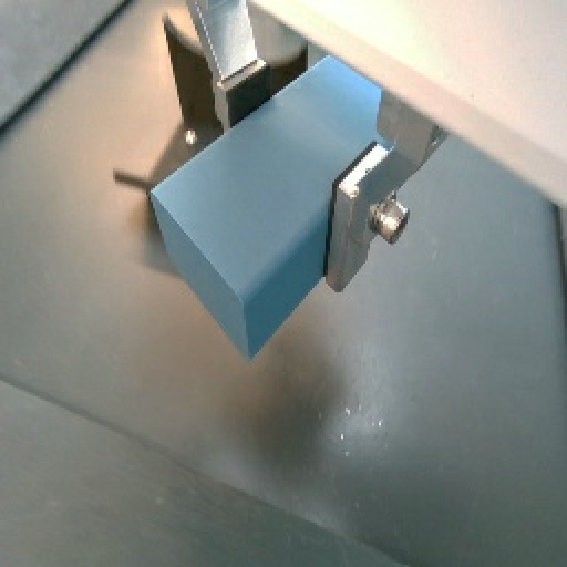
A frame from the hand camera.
Q1. What's the distance between the surface at (105, 377) and the surface at (413, 308)? A rough figure will do.
A1. About 0.21 meters apart.

Q2. Can you tell how far the surface at (342, 346) is from the camera? A rough figure will do.
A2. The camera is 0.23 meters from the surface at (342, 346).

Q3. Checking: how far is the surface at (71, 317) from the surface at (56, 410)? A rough figure will do.
A3. 0.06 meters or so.

Q4. If you measured from the camera, would the surface at (127, 58) or the surface at (56, 410) be closer?
A4. Pretty sure it's the surface at (56, 410).

Q5. What's the camera depth reading for the surface at (437, 366)? A rough figure will do.
A5. It's 0.22 meters away.

Q6. How far off is the surface at (413, 308) from whoever took this picture? A rough figure will do.
A6. The surface at (413, 308) sits about 0.24 meters away.

Q7. Is the surface at (71, 317) in excess of 0.1 meters from the lens?
A7. Yes

